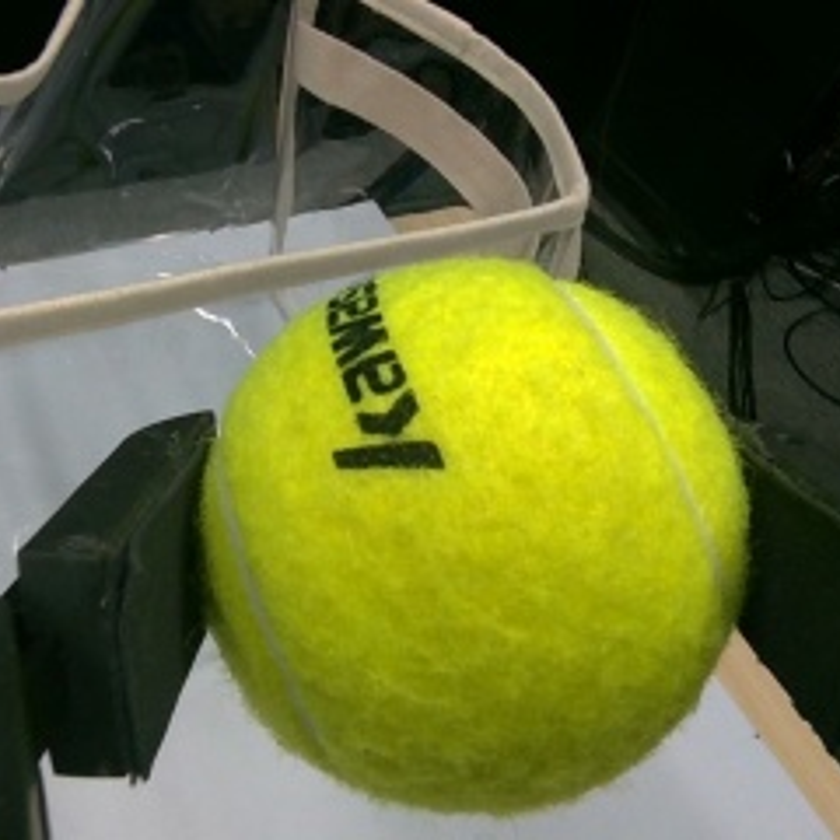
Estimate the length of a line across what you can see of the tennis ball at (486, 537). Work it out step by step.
Physical size ≈ 5.7 cm
Edge pixels: (204, 537), (743, 537)
Apparent size = 743 - 204 = 539 px
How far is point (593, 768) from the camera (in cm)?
7.5
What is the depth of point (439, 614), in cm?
6.9
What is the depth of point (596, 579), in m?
0.070
